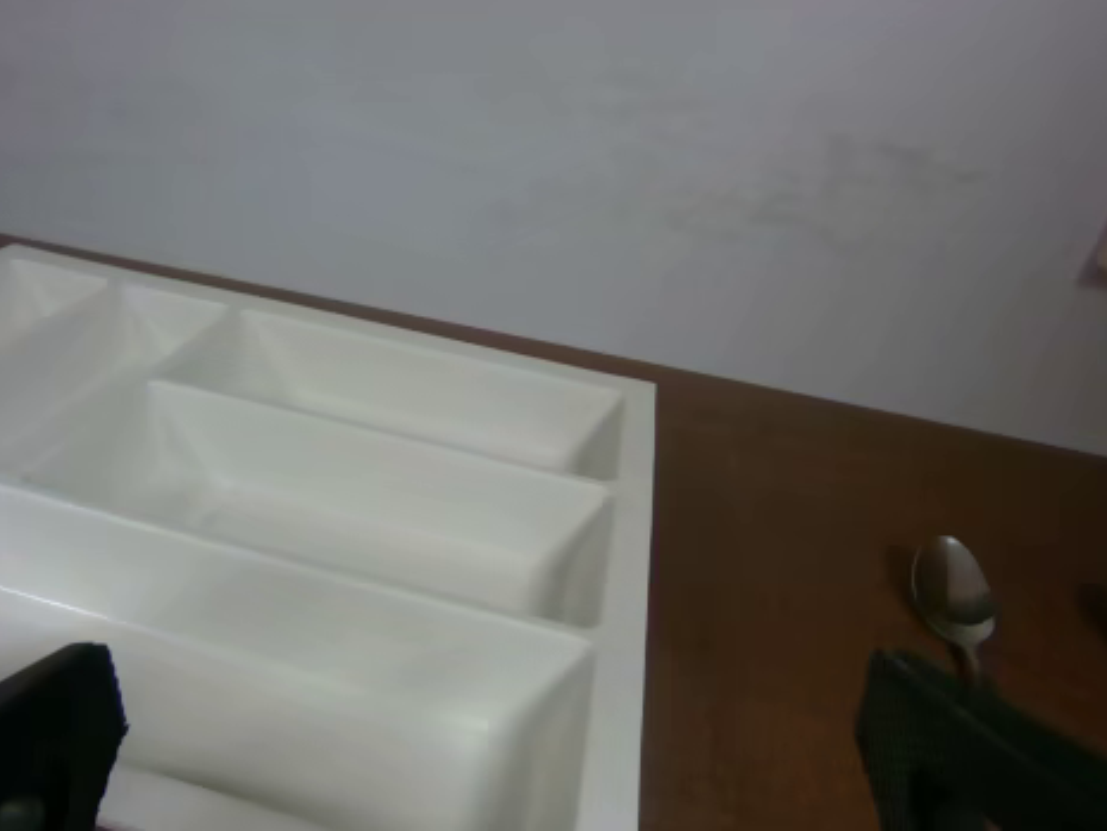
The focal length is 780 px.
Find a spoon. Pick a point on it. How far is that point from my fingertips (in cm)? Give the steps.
Where the fingertips would meet: at (479, 683), depth ≈ 9.5 cm
Spoon: at (951, 591), depth ≈ 38.7 cm
Ahead = object depth - fingertip depth = 38.7 - 9.5 = 29.2 cm
Right of the fingertips ≈ 23.7 cm
Down from the fingertips ≈ 6.2 cm
Distance = √(ahead² + right² + down²) = √(29.2² + 23.7² + 6.2²) = 38.1 cm
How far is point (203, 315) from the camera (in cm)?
48.8
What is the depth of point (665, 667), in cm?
33.9
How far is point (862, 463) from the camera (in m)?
0.53
